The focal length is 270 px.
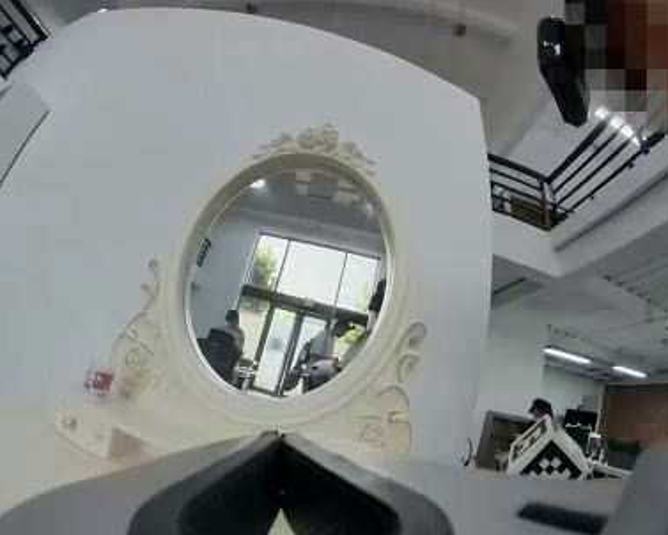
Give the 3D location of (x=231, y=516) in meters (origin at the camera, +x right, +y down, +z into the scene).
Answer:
(-0.028, 0.076, 0.056)

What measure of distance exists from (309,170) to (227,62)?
667 mm

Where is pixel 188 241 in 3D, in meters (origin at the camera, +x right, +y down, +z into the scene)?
(-0.331, -0.067, 0.559)

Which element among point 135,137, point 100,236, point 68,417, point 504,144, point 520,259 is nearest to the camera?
point 68,417

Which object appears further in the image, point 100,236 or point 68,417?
point 100,236

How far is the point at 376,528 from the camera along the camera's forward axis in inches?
2.03

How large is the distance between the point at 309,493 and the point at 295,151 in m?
0.695

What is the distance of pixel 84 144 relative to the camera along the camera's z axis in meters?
0.720

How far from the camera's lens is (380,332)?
50.8cm

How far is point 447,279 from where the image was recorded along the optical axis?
0.606 meters

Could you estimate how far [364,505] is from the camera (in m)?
0.056

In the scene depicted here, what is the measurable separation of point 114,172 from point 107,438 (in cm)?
77.5

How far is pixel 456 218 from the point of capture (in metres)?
0.667

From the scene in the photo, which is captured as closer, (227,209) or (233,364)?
(233,364)

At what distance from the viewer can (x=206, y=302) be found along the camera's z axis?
1.806 feet

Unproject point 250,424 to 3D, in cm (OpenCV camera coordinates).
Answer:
(-14.9, 29.5, 43.0)

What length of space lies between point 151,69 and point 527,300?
4.803 metres

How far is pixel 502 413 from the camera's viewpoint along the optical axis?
3143mm

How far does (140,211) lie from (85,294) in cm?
27.0

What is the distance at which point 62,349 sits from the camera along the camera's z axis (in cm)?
45.1

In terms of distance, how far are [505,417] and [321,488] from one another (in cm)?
434.0

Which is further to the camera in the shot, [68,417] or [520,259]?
[520,259]

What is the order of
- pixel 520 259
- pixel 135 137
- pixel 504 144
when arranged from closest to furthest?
pixel 135 137, pixel 520 259, pixel 504 144
